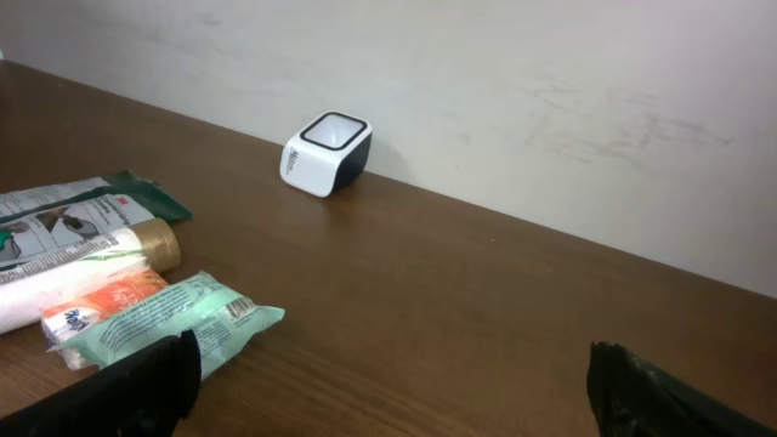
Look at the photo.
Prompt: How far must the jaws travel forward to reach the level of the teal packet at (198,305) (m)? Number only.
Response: 0.160

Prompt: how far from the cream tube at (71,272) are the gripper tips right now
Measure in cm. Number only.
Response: 29.7

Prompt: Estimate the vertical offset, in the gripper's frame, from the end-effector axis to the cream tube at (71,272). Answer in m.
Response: down: 0.084

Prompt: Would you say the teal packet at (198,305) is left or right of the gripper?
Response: left

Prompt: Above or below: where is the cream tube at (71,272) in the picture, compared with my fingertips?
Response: above

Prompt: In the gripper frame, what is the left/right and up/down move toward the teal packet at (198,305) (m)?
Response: left: 0.136; down: 0.105

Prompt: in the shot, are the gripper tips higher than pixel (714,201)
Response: no

